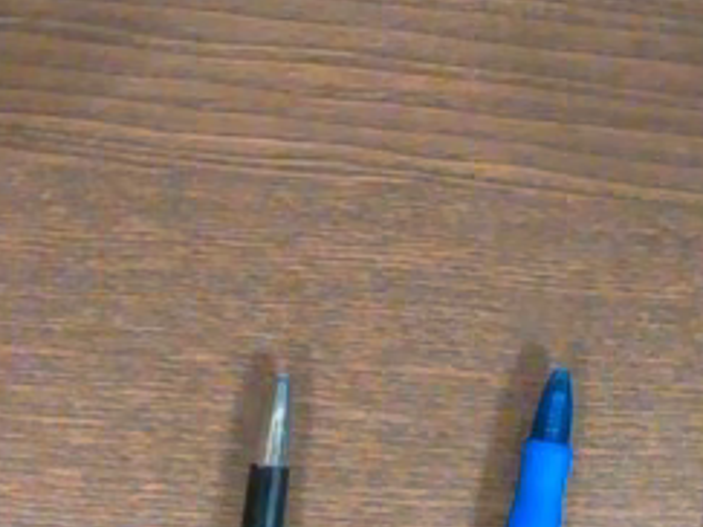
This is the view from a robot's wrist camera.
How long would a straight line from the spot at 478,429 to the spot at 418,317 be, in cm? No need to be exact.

3

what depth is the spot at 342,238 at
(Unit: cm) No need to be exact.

22

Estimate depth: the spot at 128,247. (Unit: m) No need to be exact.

0.22

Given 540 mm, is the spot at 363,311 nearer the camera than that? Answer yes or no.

Yes.

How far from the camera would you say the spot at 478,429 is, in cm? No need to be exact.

22

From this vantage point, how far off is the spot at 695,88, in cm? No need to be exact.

23

